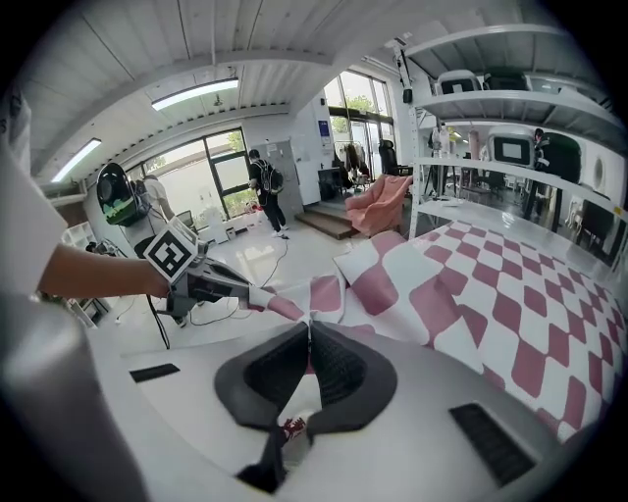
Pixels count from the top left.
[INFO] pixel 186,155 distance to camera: 8ft
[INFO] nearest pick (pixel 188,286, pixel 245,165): pixel 188,286
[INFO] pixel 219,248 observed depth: 9ft
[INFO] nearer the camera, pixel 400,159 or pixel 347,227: pixel 347,227
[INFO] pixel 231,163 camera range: 10ft
